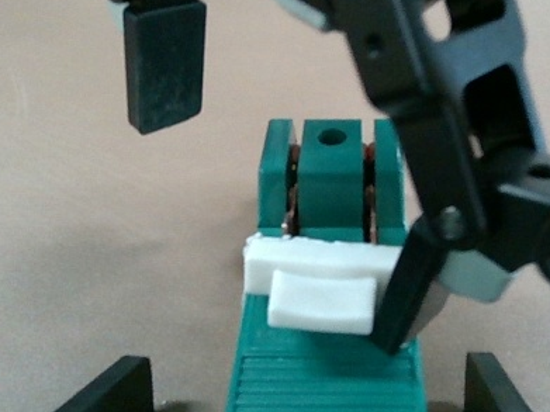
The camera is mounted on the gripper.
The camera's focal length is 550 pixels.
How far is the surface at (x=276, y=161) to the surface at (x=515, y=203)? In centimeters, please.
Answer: 7.6 centimeters.
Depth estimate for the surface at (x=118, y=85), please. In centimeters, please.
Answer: 28.6 centimeters.
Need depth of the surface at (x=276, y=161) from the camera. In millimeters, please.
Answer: 153 millimeters.
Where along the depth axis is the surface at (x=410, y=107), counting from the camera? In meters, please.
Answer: 0.087 meters.
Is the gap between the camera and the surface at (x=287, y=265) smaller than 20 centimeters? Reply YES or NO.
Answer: YES.
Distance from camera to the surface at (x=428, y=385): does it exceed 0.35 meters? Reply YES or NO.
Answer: NO.
